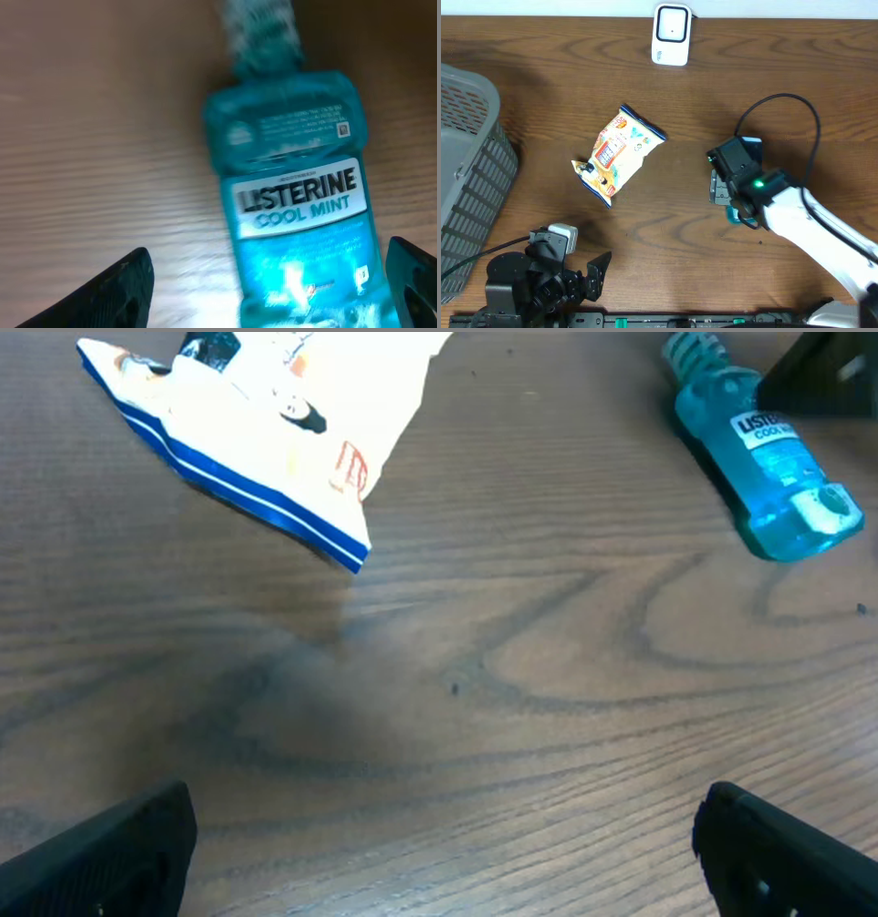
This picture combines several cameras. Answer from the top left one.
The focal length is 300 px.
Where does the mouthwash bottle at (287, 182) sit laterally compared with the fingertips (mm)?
right: 11 millimeters
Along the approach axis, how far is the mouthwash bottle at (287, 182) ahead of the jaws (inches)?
1.6 inches
